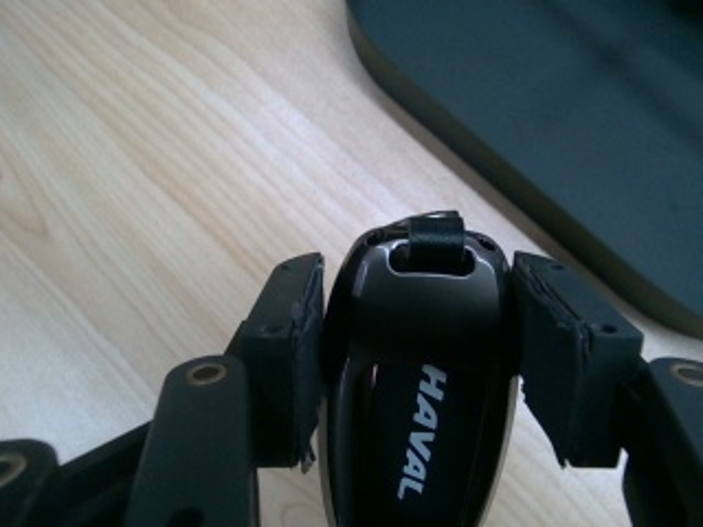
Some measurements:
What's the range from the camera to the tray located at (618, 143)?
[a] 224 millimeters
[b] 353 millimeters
a
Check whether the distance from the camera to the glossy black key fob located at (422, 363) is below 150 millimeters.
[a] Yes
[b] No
a
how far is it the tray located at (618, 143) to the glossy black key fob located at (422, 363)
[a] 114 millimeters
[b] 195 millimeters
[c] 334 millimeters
b
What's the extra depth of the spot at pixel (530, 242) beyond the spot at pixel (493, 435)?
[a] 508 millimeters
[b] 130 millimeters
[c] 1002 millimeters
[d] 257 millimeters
b
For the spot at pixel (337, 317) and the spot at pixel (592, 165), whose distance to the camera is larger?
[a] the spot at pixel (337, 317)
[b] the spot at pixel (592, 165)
b
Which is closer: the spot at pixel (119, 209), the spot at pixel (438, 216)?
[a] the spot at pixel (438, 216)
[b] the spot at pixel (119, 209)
a
